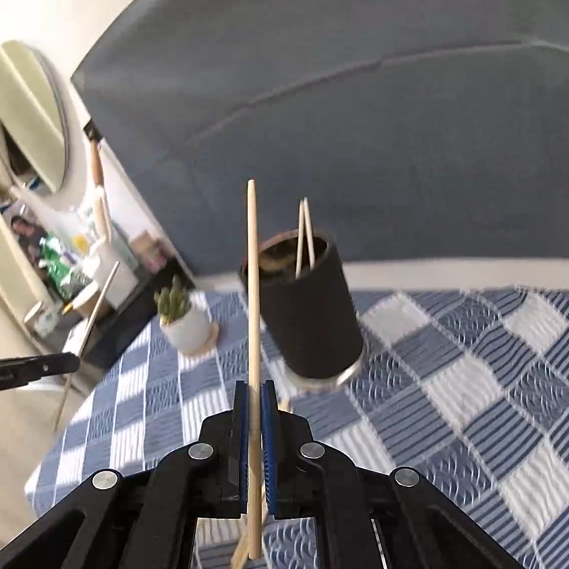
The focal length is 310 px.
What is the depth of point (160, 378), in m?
0.521
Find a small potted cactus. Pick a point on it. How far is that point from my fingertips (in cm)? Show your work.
Where the fingertips would meet: pixel (249, 399), depth ≈ 12.9 cm
Small potted cactus: pixel (185, 325), depth ≈ 49.4 cm
Ahead = object depth - fingertip depth = 49.4 - 12.9 = 36.5 cm
Right of the fingertips ≈ -10.0 cm
Down from the fingertips ≈ -1.8 cm
Distance = sqrt(ahead^2 + right^2 + down^2) = sqrt(36.5^2 + (-10.0)^2 + (-1.8)^2) = 37.9 cm
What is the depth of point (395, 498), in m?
0.062
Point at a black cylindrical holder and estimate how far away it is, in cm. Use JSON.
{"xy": [308, 314], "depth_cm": 29.9}
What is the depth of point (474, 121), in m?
0.243
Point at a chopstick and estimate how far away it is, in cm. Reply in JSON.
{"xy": [255, 527], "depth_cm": 10.1}
